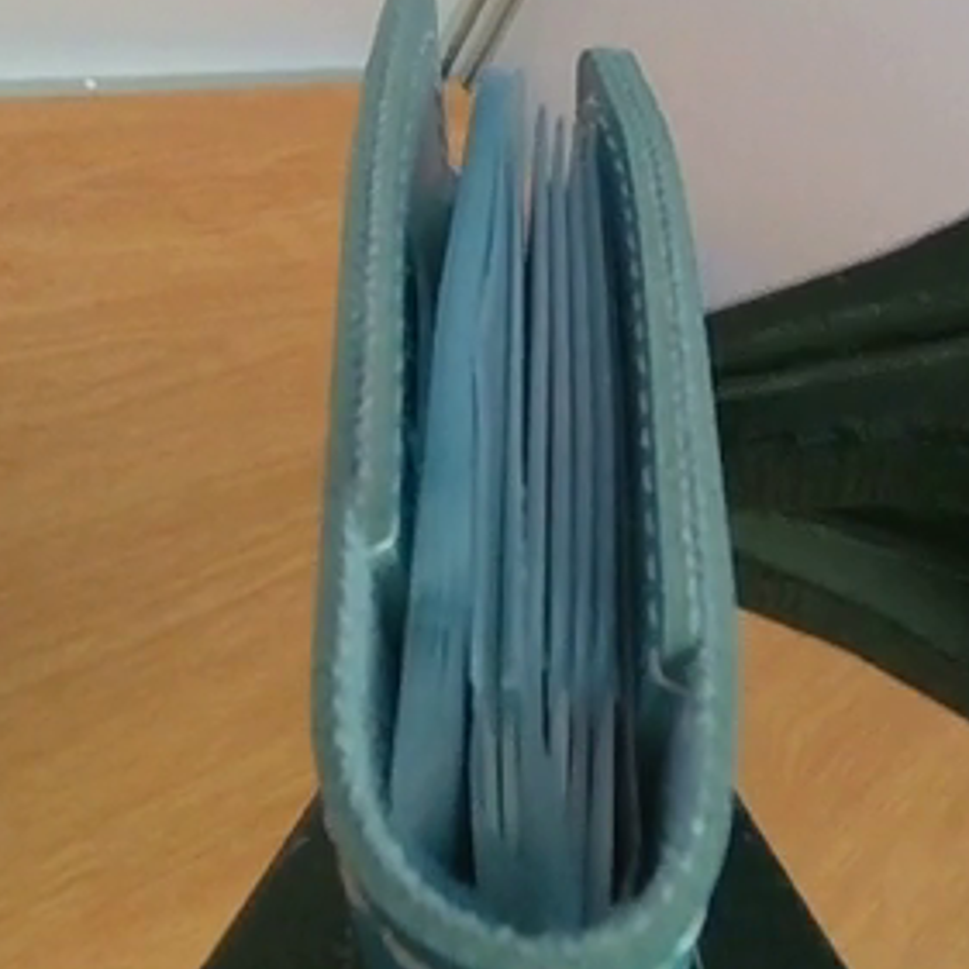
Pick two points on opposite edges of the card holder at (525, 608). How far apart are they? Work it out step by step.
True size ≈ 1.9 cm
Edges: (322, 558), (729, 558)
Size in pixels = 729 − 322 = 407 px
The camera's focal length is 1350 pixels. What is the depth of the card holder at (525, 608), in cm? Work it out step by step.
Distance = focal length × true size ÷ size in pixels = 1350 × 1.9 ÷ 407 = 6.3 cm
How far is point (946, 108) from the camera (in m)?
0.772
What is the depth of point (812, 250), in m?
0.837
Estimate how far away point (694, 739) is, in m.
0.058
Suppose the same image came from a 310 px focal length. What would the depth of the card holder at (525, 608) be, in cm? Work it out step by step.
Distance = focal length × true size ÷ size in pixels = 310 × 1.9 ÷ 407 = 1.4 cm
